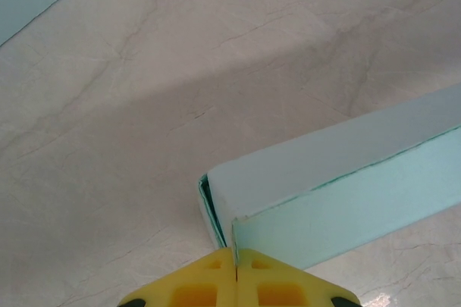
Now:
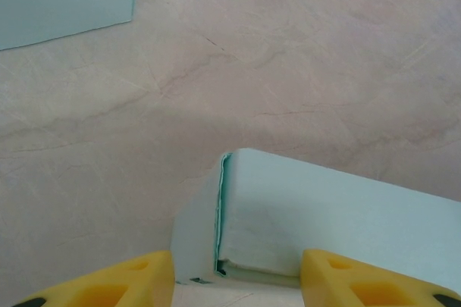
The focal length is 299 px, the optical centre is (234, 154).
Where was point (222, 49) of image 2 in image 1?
out of view
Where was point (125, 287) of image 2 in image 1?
on the gripper
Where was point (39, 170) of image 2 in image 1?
[43, 167]
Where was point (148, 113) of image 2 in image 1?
[116, 82]
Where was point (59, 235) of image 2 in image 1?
[81, 213]
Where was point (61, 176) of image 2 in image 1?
[63, 165]
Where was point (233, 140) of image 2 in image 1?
[205, 78]
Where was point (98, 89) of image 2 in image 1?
[62, 76]
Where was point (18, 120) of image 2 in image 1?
[9, 131]
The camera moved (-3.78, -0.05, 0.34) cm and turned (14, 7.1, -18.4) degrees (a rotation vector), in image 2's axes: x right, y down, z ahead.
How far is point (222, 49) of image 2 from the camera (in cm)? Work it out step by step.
In image 1: out of view, so can't triangulate
Depth by eye ≈ 25.0 cm
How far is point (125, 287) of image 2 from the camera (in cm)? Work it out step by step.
In image 1: it moves with the camera, so can't triangulate
Depth by eye ≈ 6.9 cm
